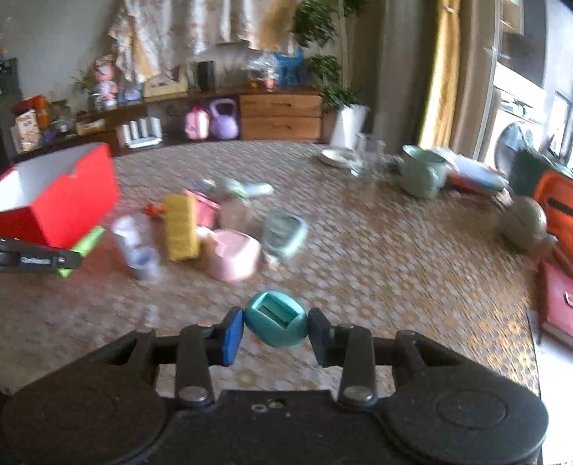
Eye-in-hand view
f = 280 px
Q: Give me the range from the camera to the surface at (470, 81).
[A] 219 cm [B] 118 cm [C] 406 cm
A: [B]
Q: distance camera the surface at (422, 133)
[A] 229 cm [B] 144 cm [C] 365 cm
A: [B]
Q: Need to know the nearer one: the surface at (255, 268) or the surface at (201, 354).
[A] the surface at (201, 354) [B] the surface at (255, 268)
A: [A]
